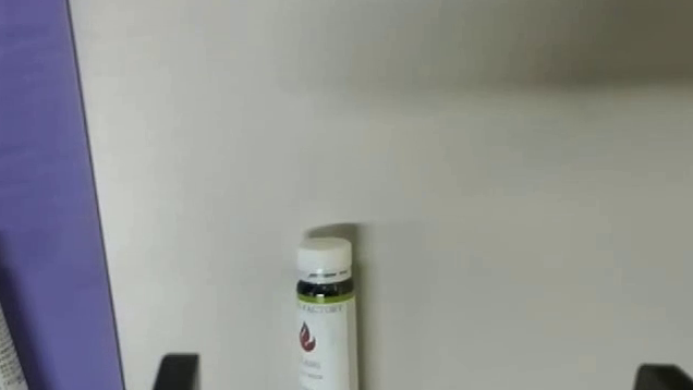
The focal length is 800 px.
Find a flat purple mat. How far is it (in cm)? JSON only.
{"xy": [14, 98], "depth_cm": 31.0}
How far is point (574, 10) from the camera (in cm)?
30.4
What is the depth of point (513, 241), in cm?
33.1
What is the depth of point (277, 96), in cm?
31.1
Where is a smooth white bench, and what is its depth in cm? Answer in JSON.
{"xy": [603, 261], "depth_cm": 33.4}
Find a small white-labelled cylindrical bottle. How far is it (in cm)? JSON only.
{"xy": [329, 338], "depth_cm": 31.9}
